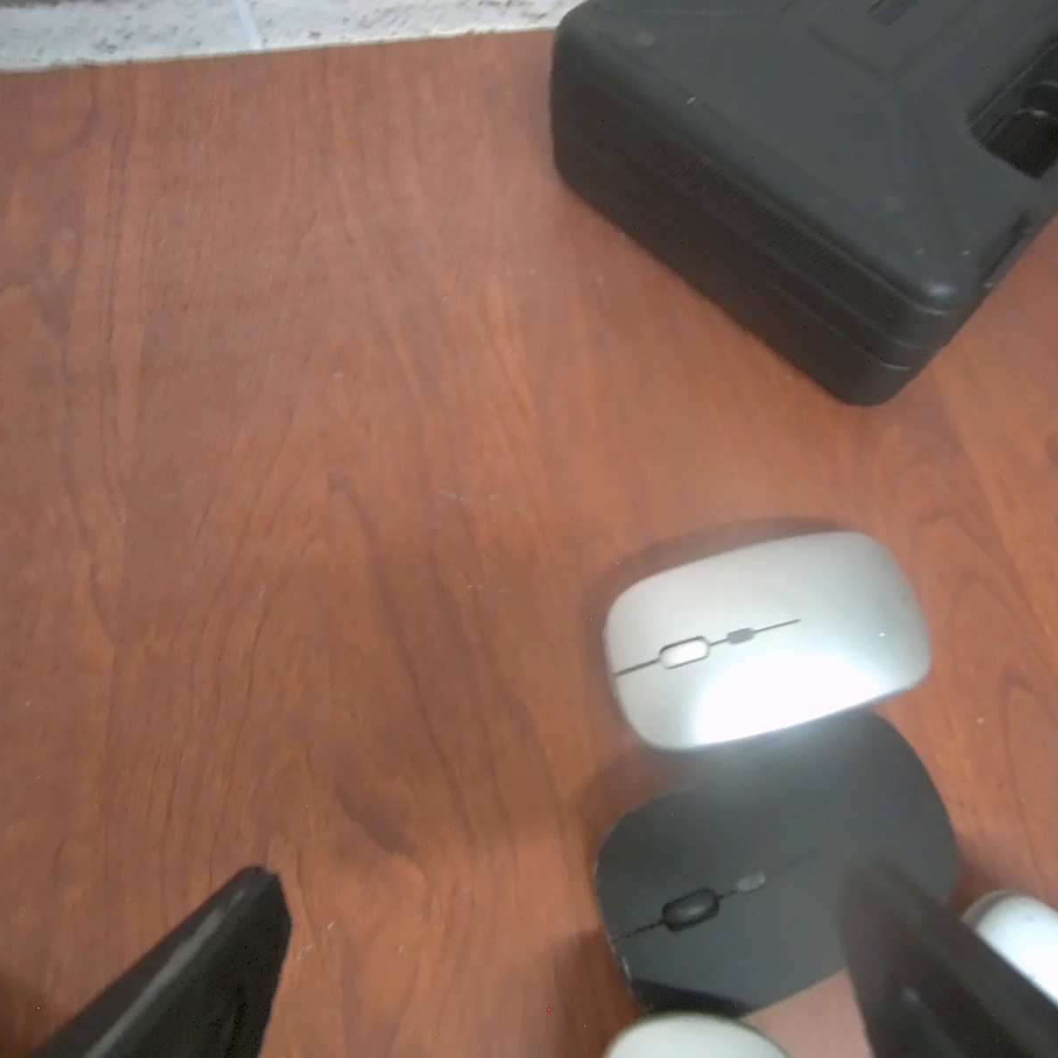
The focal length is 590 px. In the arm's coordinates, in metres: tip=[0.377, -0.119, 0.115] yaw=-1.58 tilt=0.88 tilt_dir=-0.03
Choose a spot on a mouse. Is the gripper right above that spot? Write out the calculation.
Mouse: at (779, 633)
Spot straight below the gripper: (567, 849)
Error right in the picture ~ 0.068 m
Error up in the picture ~ 0.058 m
Picture right, in the arm's axes = (cos(yaw), sin(yaw)) = (cos(-1.58), sin(-1.58)) = (-0.009, -1.000)
Picture up, in the arm's axes = (-sin(yaw), cos(yaw)) = (1.000, -0.009)
Move = error right * picture right + error up * picture up = 0.068 * (-0.009, -1.000) + 0.058 * (1.000, -0.009) = (0.057, -0.069) m
Goal = tip + move = (0.377, -0.119) + (0.057, -0.069) = (0.434, -0.188) m
Length of the move = sqrt(0.057**2 + (-0.069)**2) = 0.089 m
Lined up (within 0.02 m)? 0.089 >= 0.02, so no
